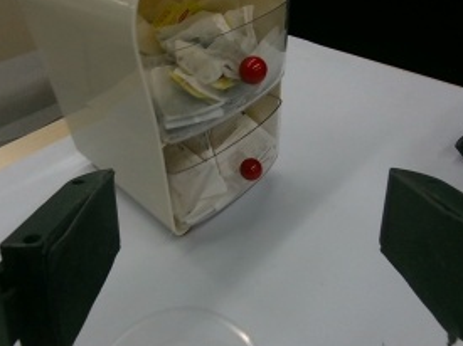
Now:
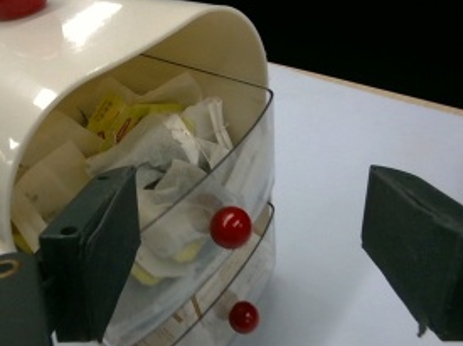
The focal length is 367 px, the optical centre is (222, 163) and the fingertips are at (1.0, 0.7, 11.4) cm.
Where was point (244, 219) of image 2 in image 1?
[263, 64]
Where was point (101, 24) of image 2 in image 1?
out of view
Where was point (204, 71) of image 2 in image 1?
out of view
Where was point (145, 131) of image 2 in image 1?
[198, 19]
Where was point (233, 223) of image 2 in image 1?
[254, 65]
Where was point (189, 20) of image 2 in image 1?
out of view
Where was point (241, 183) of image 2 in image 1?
[262, 53]
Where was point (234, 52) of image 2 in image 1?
out of view
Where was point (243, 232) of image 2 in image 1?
[260, 73]
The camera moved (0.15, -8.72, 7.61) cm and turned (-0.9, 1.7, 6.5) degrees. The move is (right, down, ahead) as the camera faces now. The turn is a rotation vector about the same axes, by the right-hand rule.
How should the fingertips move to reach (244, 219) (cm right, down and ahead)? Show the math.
Match in image 1: (263, 64)
Lens distortion: small
Without the rotation = (263, 64) rotated by (0.9, -1.7, -6.5) degrees = (240, 55)
Disparity in y = 55 − 219 = -164 px
Pixels from centre = 55 − 163 = -108 px
Depth = (focal length × move down − pixels from centre × move ahead) ÷ disparity = (367 × (-8.72) − (-108) × 7.61) ÷ (-164) = (-3200.24 − (-821.88)) ÷ (-164) = -2378.36 ÷ (-164) = 14.5 cm
Right of the camera = (x − centre x) × depth ÷ focal length = (244 − 222) × 14.5 ÷ 367 = 0.9 cm
Down from the camera = (y − centre y) × depth ÷ focal length = (219 − 163) × 14.5 ÷ 367 = 2.2 cm
Offset = (right, down, depth) − fingertips = (0.9, 2.2, 14.5) − (1.0, 0.7, 11.4) = (-0.1, 1.5, 3.1) cm
Between the fingers? no
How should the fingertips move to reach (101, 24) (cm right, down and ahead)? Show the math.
Match in image 1: out of view, so can't triangulate
Depth by eye ≈ 12.4 cm
Right of the camera = (x − centre x) × depth ÷ focal length = (101 − 222) × 12.4 ÷ 367 = -4.1 cm
Down from the camera = (y − centre y) × depth ÷ focal length = (24 − 163) × 12.4 ÷ 367 = -4.7 cm
Offset = (right, down, depth) − fingertips = (-4.1, -4.7, 12.4) − (1.0, 0.7, 11.4) = (-5.1, -5.4, 1.0) cm
Between the fingers? no
